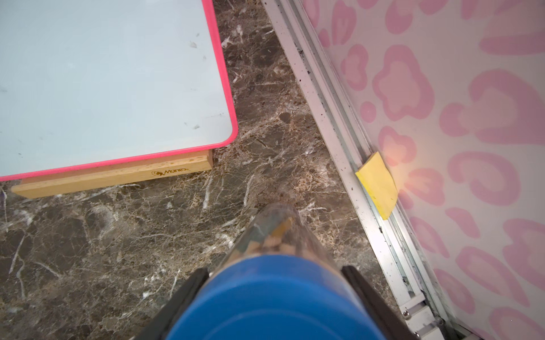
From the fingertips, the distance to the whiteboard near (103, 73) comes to 16.6 cm.
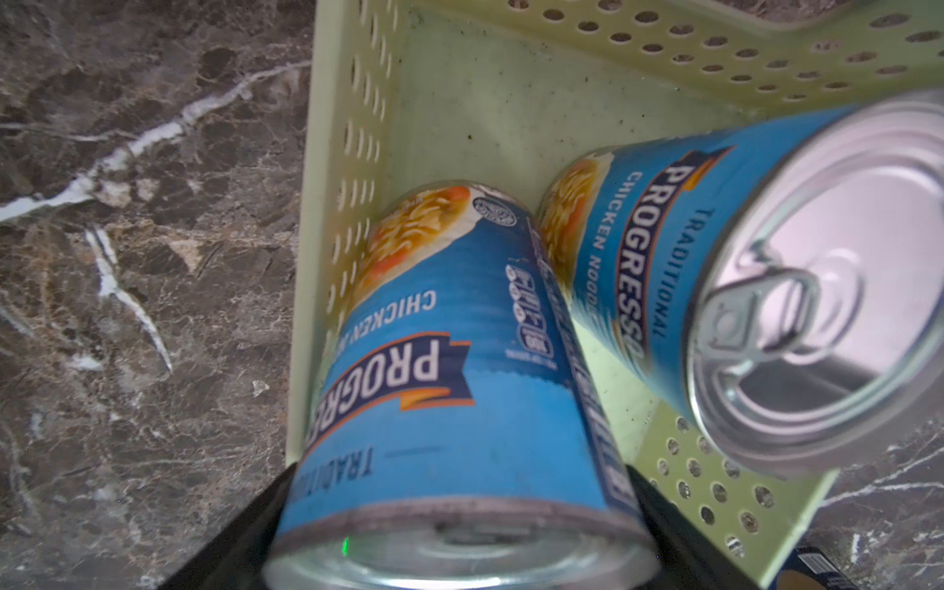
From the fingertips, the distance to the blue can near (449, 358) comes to 4.4 cm.
